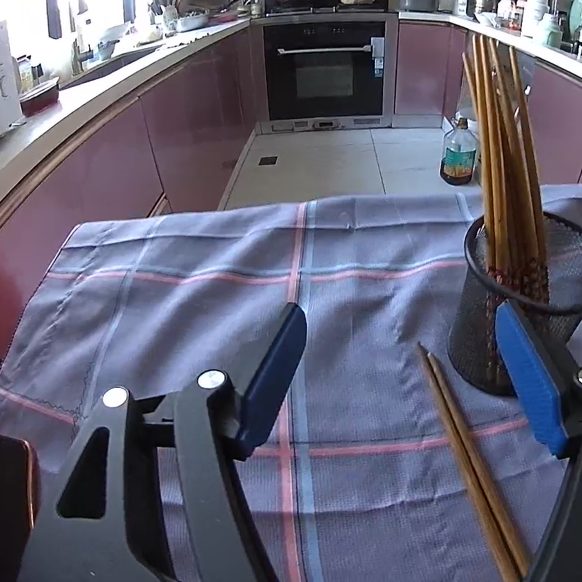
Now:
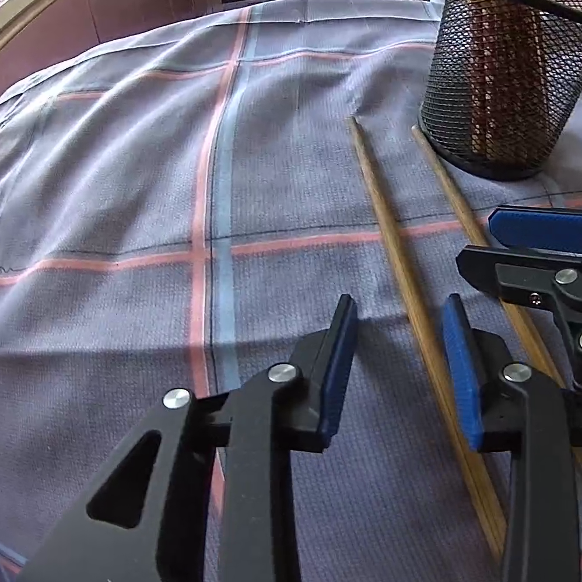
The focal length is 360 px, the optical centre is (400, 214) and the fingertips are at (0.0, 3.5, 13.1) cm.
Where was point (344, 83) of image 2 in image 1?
[389, 307]
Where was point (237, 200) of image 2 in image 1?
[311, 416]
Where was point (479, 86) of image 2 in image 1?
[492, 335]
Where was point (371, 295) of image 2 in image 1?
[405, 486]
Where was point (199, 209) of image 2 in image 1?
[283, 419]
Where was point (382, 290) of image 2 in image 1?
[412, 482]
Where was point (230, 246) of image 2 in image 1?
[308, 449]
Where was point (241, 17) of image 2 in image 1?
[297, 218]
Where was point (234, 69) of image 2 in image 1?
[297, 283]
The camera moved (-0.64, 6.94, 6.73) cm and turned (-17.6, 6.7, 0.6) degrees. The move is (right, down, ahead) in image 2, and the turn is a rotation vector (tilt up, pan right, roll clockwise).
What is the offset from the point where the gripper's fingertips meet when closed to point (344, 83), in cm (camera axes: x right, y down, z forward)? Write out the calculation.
Same point in image 1: (389, 307)
Lens distortion: too large to triangulate
Depth by eye ≈ 21.3 cm
Right of the camera ≈ -3.5 cm
Down from the camera ≈ -8.2 cm
From the fingertips = (right, down, depth) - fingertips = (-3.5, -8.2, 21.3) - (0.0, 3.5, 13.1) = (-3.5, -11.7, 8.2) cm
If I closed now, would that point be between the fingertips? no
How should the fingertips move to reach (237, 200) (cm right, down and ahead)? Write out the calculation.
Same point in image 1: (311, 416)
Lens distortion: too large to triangulate
Depth by eye ≈ 14.9 cm
Right of the camera ≈ -7.3 cm
Down from the camera ≈ -0.6 cm
From the fingertips = (right, down, depth) - fingertips = (-7.3, -0.6, 14.9) - (0.0, 3.5, 13.1) = (-7.3, -4.1, 1.8) cm
If I closed now, would that point be between the fingertips? no
